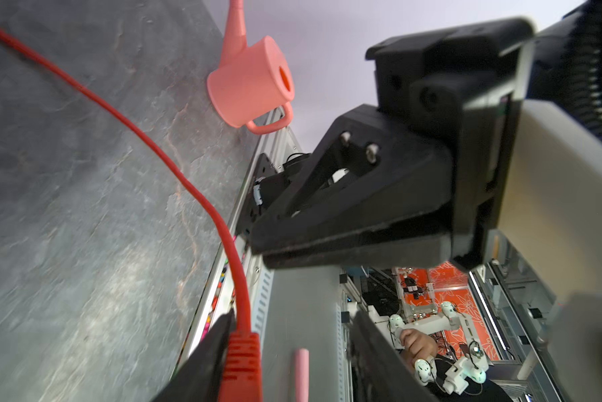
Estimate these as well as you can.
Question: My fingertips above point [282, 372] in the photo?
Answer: yes

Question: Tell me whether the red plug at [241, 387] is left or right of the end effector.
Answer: left

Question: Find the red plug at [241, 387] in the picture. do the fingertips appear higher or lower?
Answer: higher

